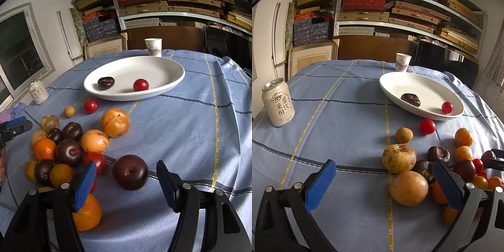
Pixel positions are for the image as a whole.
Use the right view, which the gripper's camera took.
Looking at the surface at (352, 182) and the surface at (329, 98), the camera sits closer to the surface at (352, 182).
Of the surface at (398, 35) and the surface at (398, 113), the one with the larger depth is the surface at (398, 35).
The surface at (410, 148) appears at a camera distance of 15.5 cm.
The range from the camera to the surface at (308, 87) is 32.2 cm.
